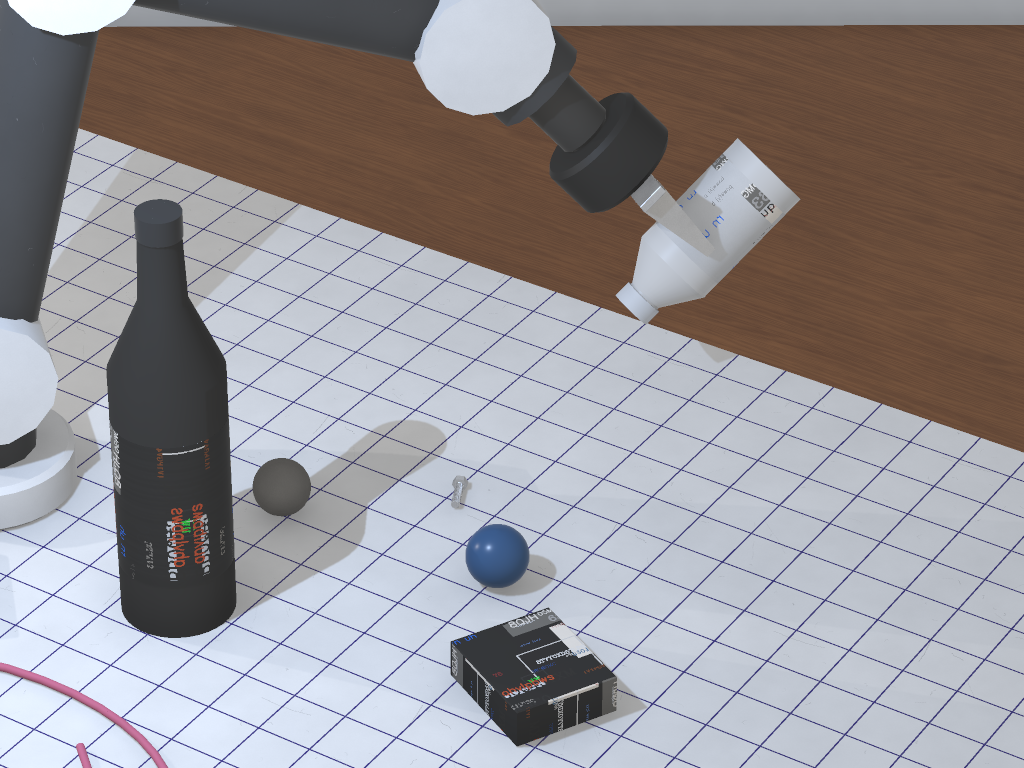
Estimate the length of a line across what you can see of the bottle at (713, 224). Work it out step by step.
Physical size ≈ 13.9 cm
Edge pixels: (630, 310), (768, 169)
Size in pixels = sqrt((768 - 630)^2 + (310 - 169)^2) = 197 px
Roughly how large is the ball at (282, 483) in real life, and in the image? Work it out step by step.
Physical size ≈ 3.9 cm
Edge pixels: (282, 458), (282, 515)
Size in pixels = 515 - 458 = 57 px
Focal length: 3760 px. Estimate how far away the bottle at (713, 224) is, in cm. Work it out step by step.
Depth = focal length * physical size / size in pixels = 3760 * 13.9 / 197 = 265.3 cm
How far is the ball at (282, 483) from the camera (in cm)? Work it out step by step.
Depth = focal length * physical size / size in pixels = 3760 * 3.9 / 57 = 257.3 cm
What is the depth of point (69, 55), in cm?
239.5
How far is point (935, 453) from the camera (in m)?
2.632
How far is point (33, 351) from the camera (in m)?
2.487
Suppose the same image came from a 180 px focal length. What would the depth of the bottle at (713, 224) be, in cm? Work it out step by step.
Depth = focal length * physical size / size in pixels = 180 * 13.9 / 197 = 12.7 cm
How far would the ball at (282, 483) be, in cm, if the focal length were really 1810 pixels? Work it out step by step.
Depth = focal length * physical size / size in pixels = 1810 * 3.9 / 57 = 123.8 cm
